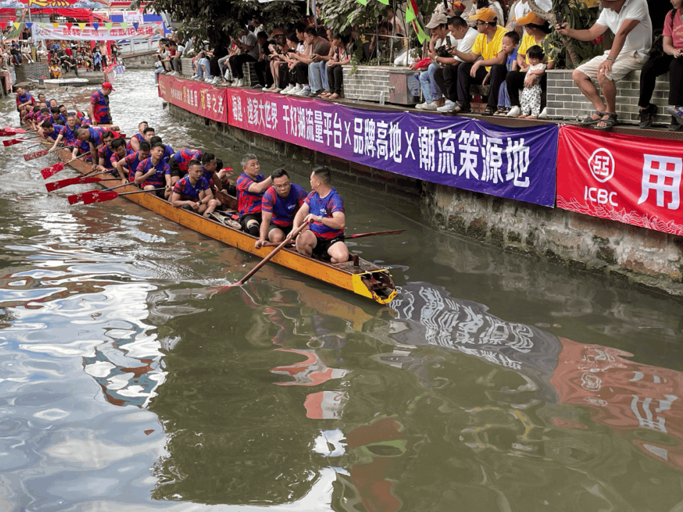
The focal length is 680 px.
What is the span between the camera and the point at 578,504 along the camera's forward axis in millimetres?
4458

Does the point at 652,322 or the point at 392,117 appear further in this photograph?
the point at 392,117

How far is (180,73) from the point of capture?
28559 mm

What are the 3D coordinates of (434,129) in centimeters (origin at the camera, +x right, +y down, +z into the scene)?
(149, -203, 1080)

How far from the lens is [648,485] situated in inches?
183

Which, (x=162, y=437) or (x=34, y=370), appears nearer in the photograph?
(x=162, y=437)

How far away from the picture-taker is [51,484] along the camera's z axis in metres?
4.87

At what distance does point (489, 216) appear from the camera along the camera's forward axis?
33.8 ft

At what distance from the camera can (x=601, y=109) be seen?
8.24 meters

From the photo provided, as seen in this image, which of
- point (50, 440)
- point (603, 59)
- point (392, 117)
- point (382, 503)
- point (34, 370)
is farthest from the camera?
point (392, 117)

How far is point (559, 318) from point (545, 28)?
438 cm

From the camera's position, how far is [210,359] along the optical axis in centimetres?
691

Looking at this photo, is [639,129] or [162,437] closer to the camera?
[162,437]

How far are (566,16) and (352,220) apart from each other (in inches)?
201

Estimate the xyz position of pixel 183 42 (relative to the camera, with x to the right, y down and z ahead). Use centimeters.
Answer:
(-583, -789, 2498)

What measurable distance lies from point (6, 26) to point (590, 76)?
5067 cm

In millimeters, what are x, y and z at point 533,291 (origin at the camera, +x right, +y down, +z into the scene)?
(2394, 446, 8438)

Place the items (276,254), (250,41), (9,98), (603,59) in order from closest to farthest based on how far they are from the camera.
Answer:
(603,59) → (276,254) → (250,41) → (9,98)

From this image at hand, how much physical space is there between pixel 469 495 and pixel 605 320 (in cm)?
359

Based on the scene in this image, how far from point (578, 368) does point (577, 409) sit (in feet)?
2.61

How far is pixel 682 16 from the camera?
7109mm

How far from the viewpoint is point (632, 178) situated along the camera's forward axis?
7792mm

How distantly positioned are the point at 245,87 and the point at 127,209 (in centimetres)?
742
